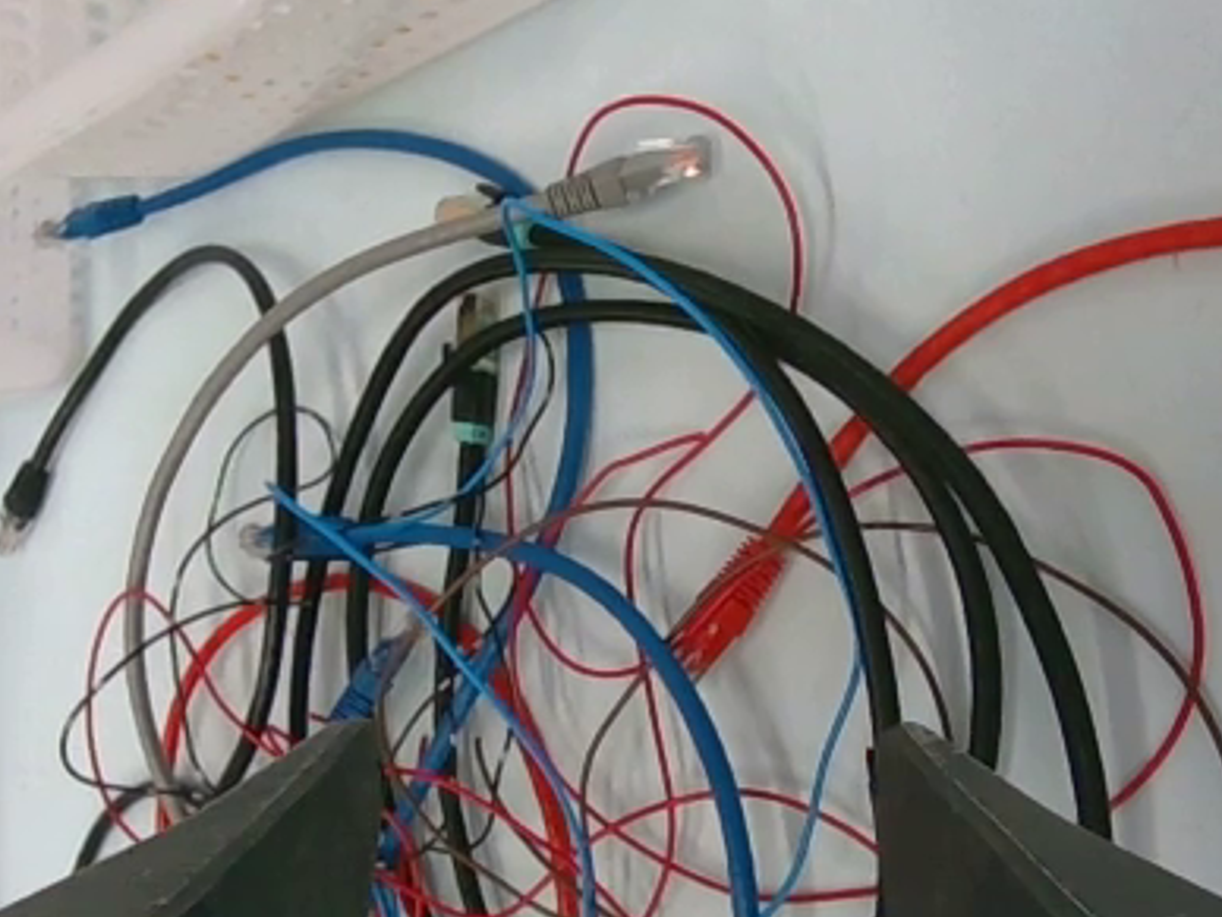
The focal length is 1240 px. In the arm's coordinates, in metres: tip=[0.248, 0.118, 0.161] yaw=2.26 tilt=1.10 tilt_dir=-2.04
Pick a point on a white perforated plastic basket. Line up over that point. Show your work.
White perforated plastic basket: at (23, 39)
Spot straight below the gripper: (1053, 719)
Error right in the image ≈ -0.318 m
Error up in the image ≈ 0.230 m
Image right, in the arm's axes = (cos(yaw), sin(yaw)) = (cos(2.26), sin(2.26)) = (-0.636, 0.772)
Image up, in the arm's axes = (-sin(yaw), cos(yaw)) = (-0.772, -0.636)
Move = error right · image right + error up · image up = -0.318 · (-0.636, 0.772) + 0.230 · (-0.772, -0.636) = (0.025, -0.392) m
New position = tip + move = (0.248, 0.118) + (0.025, -0.392) = (0.273, -0.274) m
Distance to move = √(0.025² + (-0.392)²) = 0.393 m
Lined up before moving (within 0.02 m)? 0.393 ≥ 0.02, so no
